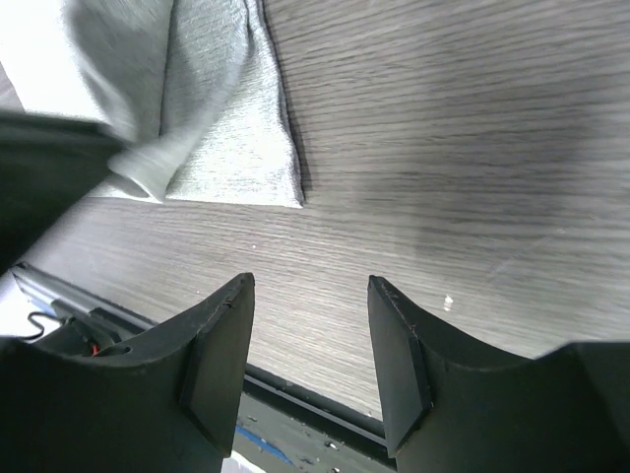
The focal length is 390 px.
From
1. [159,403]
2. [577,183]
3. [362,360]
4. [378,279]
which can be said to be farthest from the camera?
[362,360]

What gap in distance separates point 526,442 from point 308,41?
0.139 m

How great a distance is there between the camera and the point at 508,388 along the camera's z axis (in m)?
0.047

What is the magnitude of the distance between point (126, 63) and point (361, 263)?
0.138 metres

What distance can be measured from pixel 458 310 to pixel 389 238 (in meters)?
0.040

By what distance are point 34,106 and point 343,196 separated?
286 mm

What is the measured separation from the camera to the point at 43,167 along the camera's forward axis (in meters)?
0.132

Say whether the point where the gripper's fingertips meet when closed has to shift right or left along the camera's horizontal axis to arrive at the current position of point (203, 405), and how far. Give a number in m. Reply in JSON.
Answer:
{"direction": "left", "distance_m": 0.022}

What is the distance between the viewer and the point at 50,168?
0.440ft

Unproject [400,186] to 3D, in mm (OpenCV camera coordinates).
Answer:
(32, -19, 147)

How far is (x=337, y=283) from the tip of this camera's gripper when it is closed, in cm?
4.5

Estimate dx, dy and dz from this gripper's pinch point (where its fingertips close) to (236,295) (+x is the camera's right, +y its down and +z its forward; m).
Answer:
(-0.021, 0.000, -0.034)

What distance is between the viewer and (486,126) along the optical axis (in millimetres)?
119

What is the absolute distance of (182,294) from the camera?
30.7 cm

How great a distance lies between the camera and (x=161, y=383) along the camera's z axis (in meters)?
0.061

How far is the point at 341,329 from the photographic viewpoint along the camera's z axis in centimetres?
20.7

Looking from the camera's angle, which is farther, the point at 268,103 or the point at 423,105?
the point at 268,103

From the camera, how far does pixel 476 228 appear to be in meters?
0.136

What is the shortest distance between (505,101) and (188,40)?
0.138 m

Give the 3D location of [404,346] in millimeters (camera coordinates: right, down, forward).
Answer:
(20, 25, 87)

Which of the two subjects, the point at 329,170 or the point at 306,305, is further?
the point at 306,305

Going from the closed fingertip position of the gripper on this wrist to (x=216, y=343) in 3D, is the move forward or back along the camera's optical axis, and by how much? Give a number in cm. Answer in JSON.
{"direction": "back", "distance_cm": 5.8}

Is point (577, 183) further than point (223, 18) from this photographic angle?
No

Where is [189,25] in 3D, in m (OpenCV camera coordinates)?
(-0.056, -0.093, 0.169)

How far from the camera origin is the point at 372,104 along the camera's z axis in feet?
0.454

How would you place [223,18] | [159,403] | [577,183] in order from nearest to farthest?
[159,403]
[577,183]
[223,18]

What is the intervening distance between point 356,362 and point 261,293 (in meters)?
0.071
